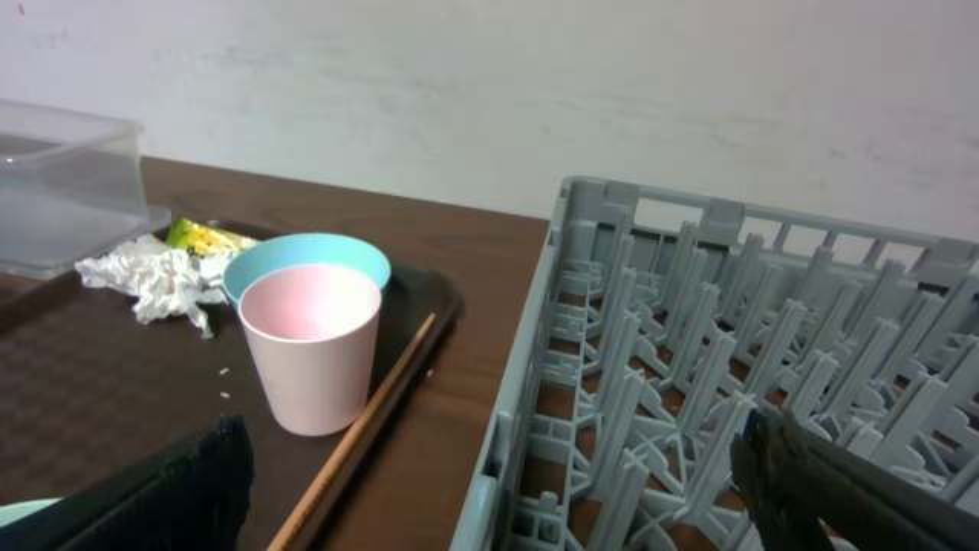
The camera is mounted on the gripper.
Prompt: If the gripper closed right now aiming at the white tissue @ (172,280), on which side of the gripper, from the camera's view, would the white tissue @ (172,280) be left behind, left or right?
Response: left

Prompt: Is there more horizontal room between the white tissue @ (172,280) and the left edge of the photo than between it and the right edge?
Response: no

Prompt: If the camera wanted to lean toward the cup @ (311,305), which way would it lean, right or left?
Response: left

